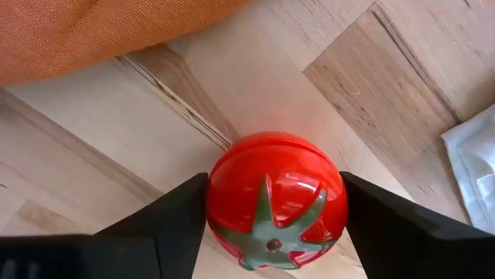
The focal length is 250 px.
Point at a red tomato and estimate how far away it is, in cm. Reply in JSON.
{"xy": [275, 197], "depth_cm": 8.0}
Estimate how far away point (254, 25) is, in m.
0.099
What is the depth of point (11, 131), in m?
0.107
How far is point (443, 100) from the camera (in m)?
0.120
